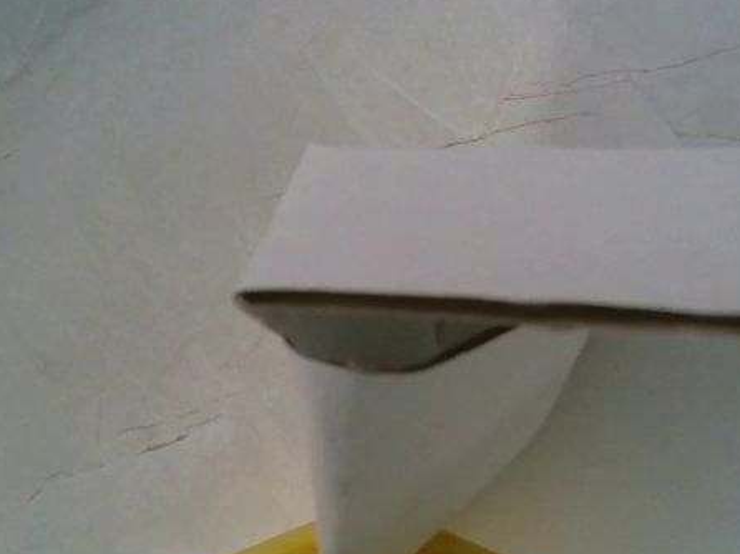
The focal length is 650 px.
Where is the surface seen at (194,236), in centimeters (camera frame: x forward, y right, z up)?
(13.2, -3.6, 0.8)

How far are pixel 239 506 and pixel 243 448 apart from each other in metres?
0.011

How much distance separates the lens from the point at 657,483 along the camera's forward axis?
0.137m

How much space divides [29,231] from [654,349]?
132mm

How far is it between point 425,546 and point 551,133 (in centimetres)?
9.7

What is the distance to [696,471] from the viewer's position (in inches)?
5.46

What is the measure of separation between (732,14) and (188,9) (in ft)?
0.403

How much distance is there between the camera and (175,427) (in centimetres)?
12.7

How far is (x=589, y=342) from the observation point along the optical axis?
0.139m

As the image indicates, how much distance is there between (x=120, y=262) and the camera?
0.130 meters

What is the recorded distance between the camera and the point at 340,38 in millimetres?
141

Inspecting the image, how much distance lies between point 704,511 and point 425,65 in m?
0.113

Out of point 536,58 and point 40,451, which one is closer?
point 40,451

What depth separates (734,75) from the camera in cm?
15.2

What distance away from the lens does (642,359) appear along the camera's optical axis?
5.52 inches

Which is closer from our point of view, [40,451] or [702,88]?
[40,451]

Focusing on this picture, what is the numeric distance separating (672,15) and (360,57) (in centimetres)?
7.3

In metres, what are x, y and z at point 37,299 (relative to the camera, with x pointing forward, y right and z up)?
(0.127, -0.066, -0.004)

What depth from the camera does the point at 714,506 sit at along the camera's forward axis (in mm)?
138

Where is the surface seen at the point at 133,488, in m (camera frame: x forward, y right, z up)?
(0.124, -0.046, -0.042)
